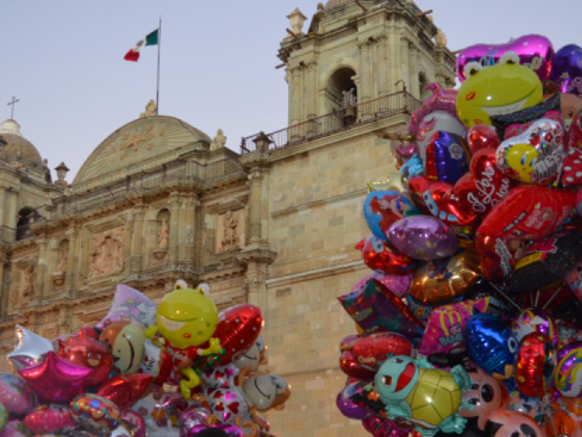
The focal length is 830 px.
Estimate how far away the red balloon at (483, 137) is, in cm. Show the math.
Edges: (467, 139), (500, 139)
Actual size ~ 25.5 cm
Apparent size = 500 - 467 = 33 px
Depth = focal length * actual size / apparent size = 830 * 25.5 / 33 = 641.4 cm
